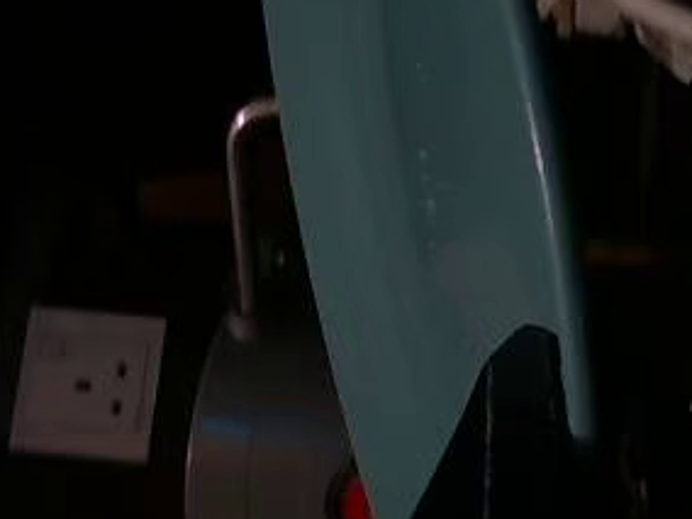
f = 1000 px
The range offset of the spot at (25, 415) beyond the spot at (615, 23) is 10.1 cm.
The distance from the spot at (447, 257) to the spot at (25, 415) is 47.2 cm.
In the depth comparison of the spot at (332, 84) and the spot at (98, 388), the closer one is the spot at (332, 84).
The camera is separated from the spot at (422, 181) by 18.3 cm.
The distance from the spot at (615, 23) to the spot at (422, 181) is 35.3 cm.
